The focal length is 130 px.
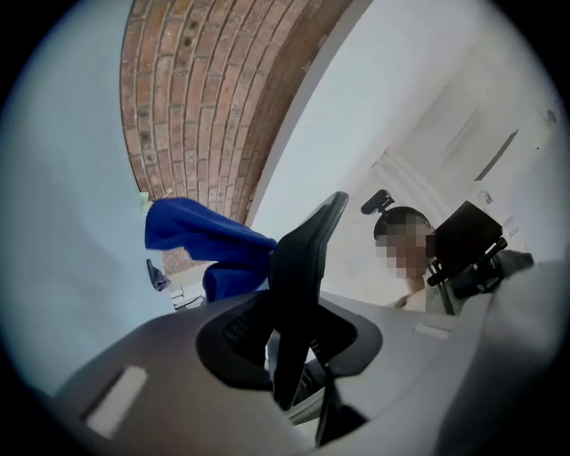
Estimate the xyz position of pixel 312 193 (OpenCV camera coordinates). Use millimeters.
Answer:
(253, -295, 1182)

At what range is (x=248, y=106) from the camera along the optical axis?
0.455m

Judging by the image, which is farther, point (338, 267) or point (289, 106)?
point (338, 267)

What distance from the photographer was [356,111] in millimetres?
580

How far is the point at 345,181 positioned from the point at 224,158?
1.206 metres

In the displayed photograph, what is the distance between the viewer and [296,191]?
99.6cm

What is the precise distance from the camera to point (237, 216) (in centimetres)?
110.3

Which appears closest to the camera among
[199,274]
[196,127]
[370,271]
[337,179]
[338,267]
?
[196,127]

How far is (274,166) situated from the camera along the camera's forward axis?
694 mm

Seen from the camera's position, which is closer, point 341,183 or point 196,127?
point 196,127

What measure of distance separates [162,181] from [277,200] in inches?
28.15

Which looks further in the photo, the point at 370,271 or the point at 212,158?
the point at 370,271

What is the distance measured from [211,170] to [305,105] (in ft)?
1.799

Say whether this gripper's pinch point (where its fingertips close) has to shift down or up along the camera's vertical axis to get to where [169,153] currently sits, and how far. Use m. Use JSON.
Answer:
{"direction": "up", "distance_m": 0.361}

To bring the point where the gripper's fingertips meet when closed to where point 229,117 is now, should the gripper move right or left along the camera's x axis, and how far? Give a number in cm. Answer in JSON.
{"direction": "left", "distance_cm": 24.0}

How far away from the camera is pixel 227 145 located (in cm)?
56.4

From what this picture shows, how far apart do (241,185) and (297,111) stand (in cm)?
54.5

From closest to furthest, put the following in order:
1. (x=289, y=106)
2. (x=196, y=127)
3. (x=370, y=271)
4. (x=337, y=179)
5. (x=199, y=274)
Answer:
1. (x=196, y=127)
2. (x=289, y=106)
3. (x=337, y=179)
4. (x=199, y=274)
5. (x=370, y=271)

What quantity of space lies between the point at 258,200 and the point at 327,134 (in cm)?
59.7

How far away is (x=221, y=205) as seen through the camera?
0.884 m

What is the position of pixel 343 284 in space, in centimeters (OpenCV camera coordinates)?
(104.3, 103.2, 215.0)

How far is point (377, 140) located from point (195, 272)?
7.812 feet

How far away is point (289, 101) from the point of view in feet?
1.678

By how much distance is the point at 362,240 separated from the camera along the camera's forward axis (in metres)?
1.796

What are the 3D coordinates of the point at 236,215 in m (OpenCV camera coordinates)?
(-0.397, -0.085, 1.082)

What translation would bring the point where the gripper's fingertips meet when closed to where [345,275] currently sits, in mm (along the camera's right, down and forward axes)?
(1030, 791, 1988)

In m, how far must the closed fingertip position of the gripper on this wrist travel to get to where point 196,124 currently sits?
0.650
